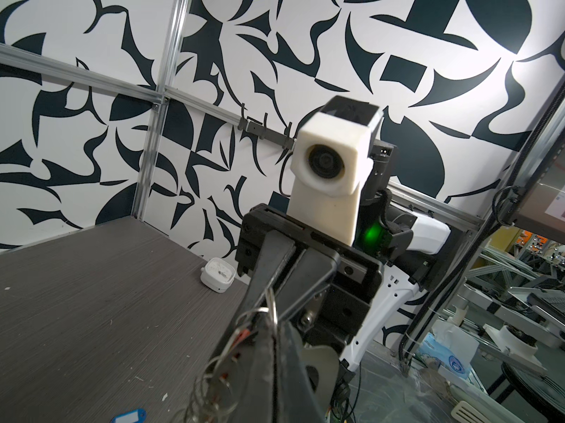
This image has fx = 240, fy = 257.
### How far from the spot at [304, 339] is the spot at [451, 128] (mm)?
About 678 mm apart.

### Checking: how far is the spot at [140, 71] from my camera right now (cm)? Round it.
The camera is 69 cm from the spot at [140, 71].

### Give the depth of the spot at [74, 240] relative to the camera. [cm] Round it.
Roughly 65 cm.

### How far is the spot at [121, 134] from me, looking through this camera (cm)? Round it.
Estimated at 72 cm.

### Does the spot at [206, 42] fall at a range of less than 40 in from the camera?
yes

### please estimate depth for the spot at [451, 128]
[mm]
That's 616 mm.

